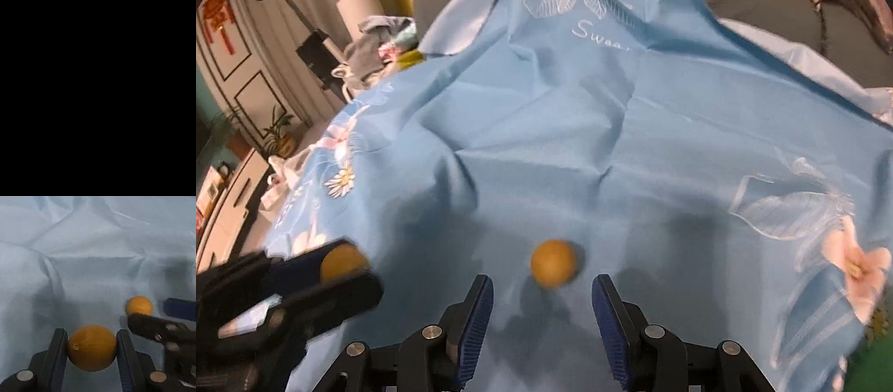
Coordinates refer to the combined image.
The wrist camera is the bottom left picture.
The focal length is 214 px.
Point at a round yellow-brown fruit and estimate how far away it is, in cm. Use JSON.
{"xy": [92, 348], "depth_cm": 10.4}
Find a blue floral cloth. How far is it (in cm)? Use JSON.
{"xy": [24, 228], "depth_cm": 25.6}
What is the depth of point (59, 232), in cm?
24.0
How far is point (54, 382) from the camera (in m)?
0.079
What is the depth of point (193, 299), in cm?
24.8
